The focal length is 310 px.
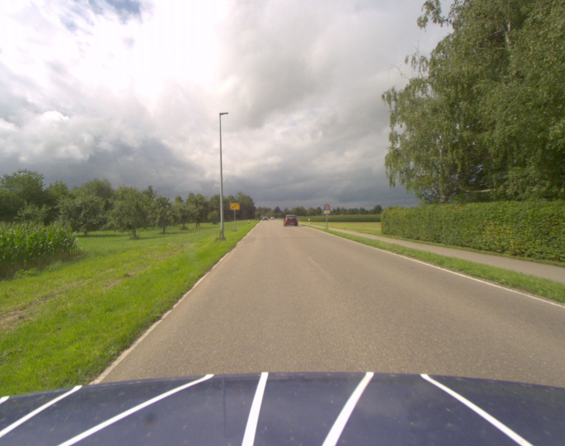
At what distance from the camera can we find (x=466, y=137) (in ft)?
51.0

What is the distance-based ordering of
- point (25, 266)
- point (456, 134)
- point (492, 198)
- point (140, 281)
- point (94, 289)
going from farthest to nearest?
1. point (492, 198)
2. point (456, 134)
3. point (25, 266)
4. point (140, 281)
5. point (94, 289)

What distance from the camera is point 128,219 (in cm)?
2980

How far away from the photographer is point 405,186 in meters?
27.1

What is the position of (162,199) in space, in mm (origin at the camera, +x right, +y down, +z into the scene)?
(-15451, -2955, 38777)

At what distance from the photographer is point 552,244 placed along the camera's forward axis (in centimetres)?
1193

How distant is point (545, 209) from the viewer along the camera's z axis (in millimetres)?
12399

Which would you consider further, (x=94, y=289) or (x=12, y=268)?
(x=12, y=268)

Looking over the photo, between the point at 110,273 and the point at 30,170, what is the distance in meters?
56.3

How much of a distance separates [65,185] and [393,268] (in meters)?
69.7

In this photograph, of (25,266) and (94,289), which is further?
(25,266)

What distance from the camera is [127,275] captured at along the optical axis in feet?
32.4

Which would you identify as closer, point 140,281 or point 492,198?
point 140,281

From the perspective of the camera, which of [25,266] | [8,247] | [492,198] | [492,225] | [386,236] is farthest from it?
[386,236]

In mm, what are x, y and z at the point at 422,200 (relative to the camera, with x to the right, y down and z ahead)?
(11295, -1821, 26024)

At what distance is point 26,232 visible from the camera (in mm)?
12523

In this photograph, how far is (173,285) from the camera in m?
7.41

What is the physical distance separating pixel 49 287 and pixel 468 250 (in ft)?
59.1

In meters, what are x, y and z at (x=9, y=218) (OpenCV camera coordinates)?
(-42.77, -0.75, 46.18)

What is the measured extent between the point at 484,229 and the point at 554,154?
4.11m

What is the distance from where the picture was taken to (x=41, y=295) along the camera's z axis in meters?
7.35

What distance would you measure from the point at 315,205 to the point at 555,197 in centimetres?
1834

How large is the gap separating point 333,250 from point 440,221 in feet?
29.9
